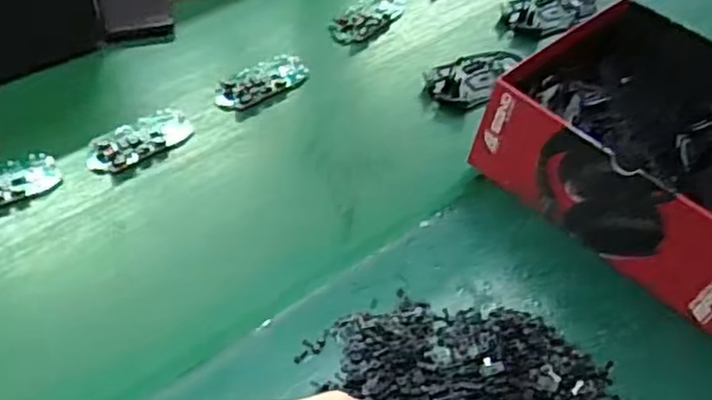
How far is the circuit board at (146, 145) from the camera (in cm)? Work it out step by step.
Edges: (86, 165), (187, 119)
True size ≈ 10.1 cm
Apparent size = √((187 - 86)² + (165 - 119)²) = 111 px
Focal length ≈ 690 px
Distance from the camera = focal length · true size / apparent size = 690 · 10.1 / 111 = 62.8 cm
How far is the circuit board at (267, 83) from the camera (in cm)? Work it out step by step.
Edges: (214, 102), (305, 64)
True size ≈ 9.6 cm
Apparent size = √((305 - 214)² + (102 - 64)²) = 99 px
Distance from the camera = focal length · true size / apparent size = 690 · 9.6 / 99 = 66.9 cm
